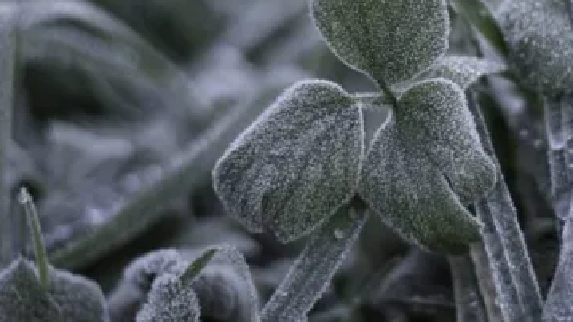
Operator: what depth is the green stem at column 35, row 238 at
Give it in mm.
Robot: Approx. 201 millimetres.
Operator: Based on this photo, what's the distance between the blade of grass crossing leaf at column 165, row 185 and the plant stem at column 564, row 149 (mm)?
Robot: Approx. 58 millimetres.
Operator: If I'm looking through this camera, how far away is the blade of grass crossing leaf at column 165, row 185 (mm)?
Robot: Approx. 228 millimetres.
